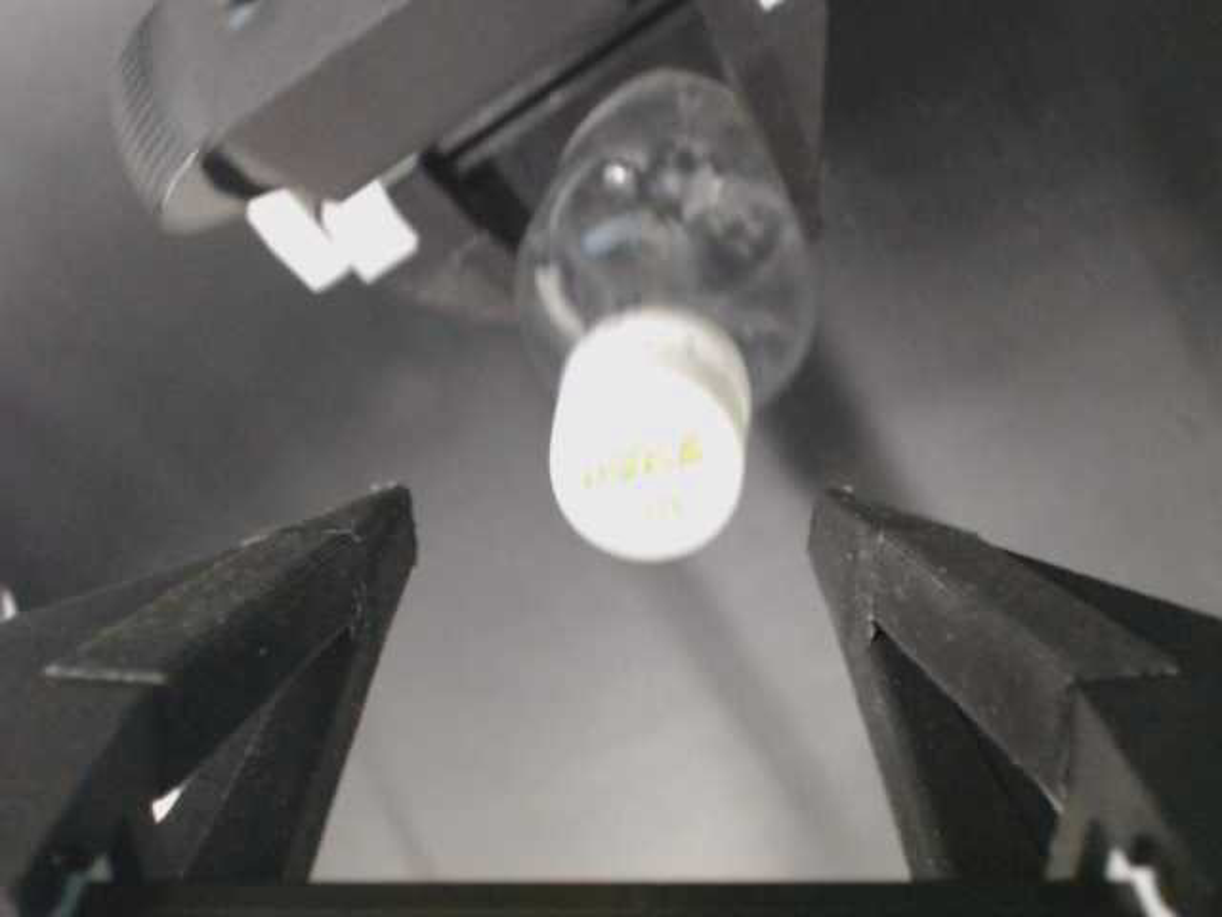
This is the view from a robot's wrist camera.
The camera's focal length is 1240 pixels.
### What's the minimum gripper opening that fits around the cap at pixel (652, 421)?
~3.1 centimetres

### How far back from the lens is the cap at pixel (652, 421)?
~19.5 centimetres

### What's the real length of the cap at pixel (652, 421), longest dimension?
~4.3 centimetres

